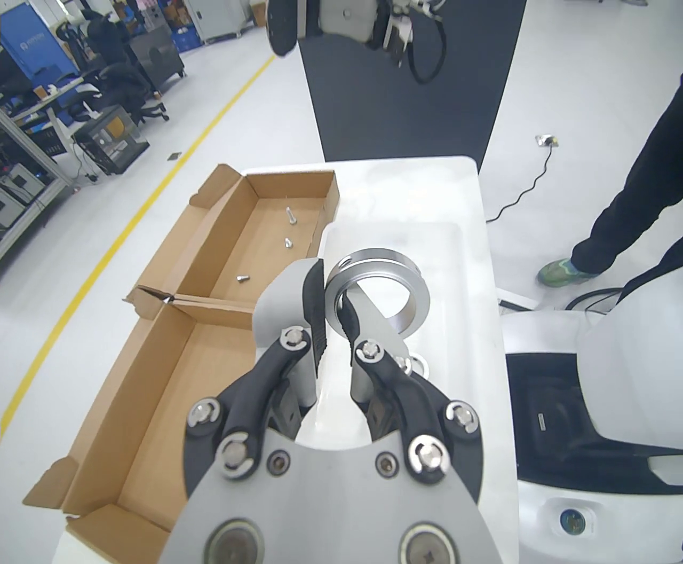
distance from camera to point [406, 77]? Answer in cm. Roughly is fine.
91 centimeters
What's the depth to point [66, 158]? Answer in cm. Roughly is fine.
242 centimeters
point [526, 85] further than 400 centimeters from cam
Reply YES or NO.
NO
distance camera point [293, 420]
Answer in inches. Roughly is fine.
3 inches
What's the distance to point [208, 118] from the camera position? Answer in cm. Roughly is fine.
273 centimeters
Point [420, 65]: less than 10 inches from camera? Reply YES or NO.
NO
